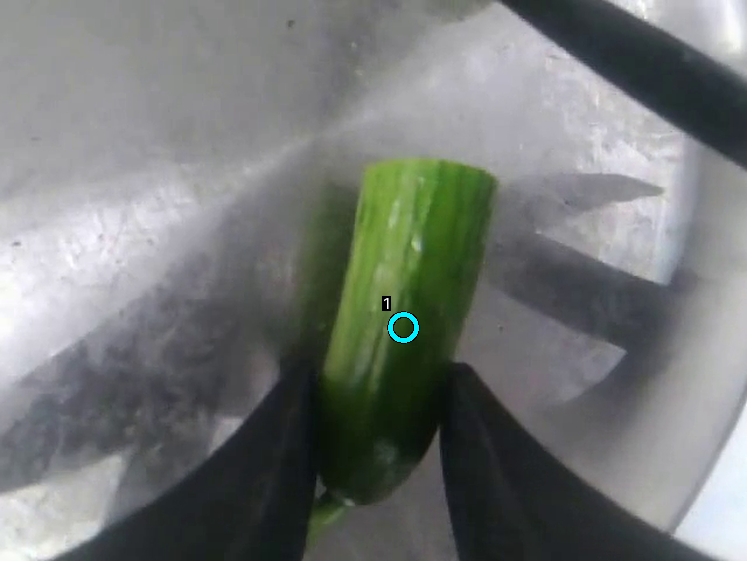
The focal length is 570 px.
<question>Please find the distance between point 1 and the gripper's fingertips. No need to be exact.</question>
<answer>Point 1 is located 3 cm from the end effector's fingertips.</answer>
